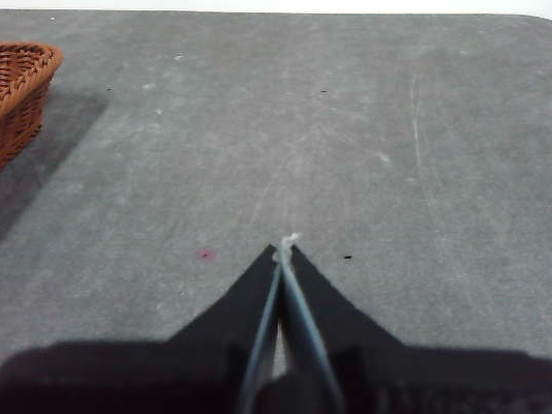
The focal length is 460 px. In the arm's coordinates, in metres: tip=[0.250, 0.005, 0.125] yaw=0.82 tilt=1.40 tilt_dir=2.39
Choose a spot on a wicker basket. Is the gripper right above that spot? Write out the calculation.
Wicker basket: at (0, 80)
Going straight down, the gripper lands: below the picture
Gap right in the picture ≈ -0.252 m
Gap up in the picture ≈ 0.290 m
Picture right, in the arm's axes = (cos(yaw), sin(yaw)) = (cos(0.82), sin(0.82)) = (0.682, 0.731)
Picture up, in the arm's axes = (-sin(yaw), cos(yaw)) = (-0.731, 0.682)
Move = gap right × picture right + gap up × picture up = -0.252 × (0.682, 0.731) + 0.290 × (-0.731, 0.682) = (-0.384, 0.014) m
Target = tip + move = (0.250, 0.005) + (-0.384, 0.014) = (-0.134, 0.019) m
Length of the move = √((-0.384)² + 0.014²) = 0.384 m
Lined up (within 0.02 m)? 0.384 ≥ 0.02, so no
